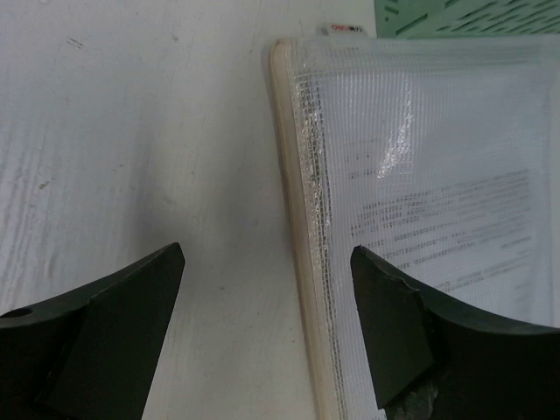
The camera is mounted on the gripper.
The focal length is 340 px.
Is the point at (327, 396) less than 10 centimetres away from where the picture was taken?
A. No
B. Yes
A
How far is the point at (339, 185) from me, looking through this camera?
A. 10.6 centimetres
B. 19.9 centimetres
B
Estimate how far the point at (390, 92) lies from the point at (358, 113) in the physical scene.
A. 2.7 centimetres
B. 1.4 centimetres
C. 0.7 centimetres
A
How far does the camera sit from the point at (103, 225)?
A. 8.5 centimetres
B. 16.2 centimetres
B
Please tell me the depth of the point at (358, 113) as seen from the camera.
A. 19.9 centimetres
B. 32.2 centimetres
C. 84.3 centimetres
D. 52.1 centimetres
A
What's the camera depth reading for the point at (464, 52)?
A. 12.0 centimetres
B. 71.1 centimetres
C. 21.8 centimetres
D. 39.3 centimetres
C
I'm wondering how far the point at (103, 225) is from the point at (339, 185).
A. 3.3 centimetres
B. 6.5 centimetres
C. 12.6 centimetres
C
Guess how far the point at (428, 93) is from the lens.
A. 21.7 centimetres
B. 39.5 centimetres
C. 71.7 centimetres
A
